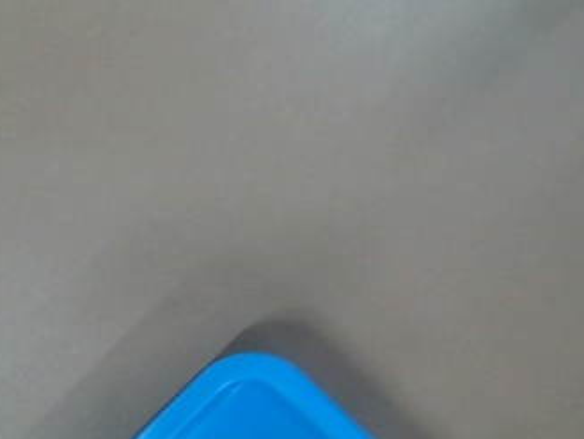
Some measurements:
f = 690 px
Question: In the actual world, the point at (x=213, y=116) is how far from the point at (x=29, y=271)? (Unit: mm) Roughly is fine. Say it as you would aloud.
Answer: One hundred thirty-four millimetres.

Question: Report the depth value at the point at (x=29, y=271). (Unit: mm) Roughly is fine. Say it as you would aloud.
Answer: Three hundred seventy-nine millimetres.

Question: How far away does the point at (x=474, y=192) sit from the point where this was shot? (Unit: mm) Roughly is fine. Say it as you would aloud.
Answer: Three hundred seventy-five millimetres.

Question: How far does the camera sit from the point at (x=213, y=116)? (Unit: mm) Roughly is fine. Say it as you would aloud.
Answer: Three hundred sixty-nine millimetres.

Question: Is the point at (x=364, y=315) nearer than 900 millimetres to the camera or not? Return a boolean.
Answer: True

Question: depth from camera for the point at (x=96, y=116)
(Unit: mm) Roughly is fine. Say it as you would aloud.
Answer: Three hundred sixty-nine millimetres.

